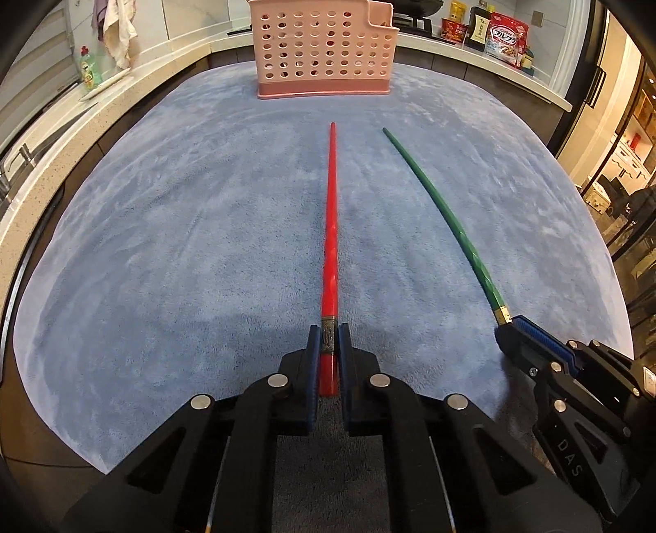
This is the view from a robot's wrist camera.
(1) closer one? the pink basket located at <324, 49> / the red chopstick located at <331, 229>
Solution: The red chopstick
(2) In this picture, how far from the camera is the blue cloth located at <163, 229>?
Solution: 16 cm
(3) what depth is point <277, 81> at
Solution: 26 cm
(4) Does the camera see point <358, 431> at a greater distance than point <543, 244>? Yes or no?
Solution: No
